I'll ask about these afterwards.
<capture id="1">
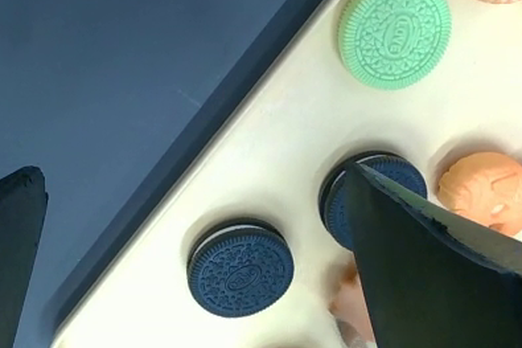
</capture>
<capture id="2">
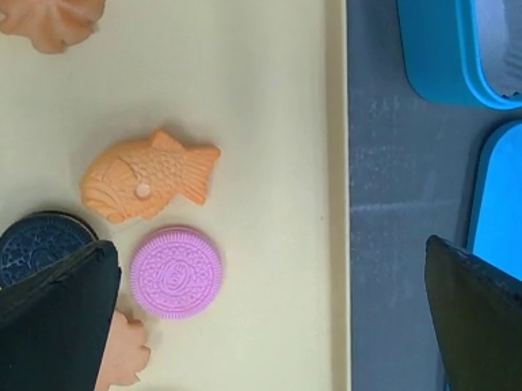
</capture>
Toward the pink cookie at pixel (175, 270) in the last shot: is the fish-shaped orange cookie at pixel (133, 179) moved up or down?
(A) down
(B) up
A
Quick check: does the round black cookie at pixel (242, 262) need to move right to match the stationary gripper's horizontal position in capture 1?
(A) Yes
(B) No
B
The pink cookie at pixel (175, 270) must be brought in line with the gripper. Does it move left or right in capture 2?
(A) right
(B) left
A
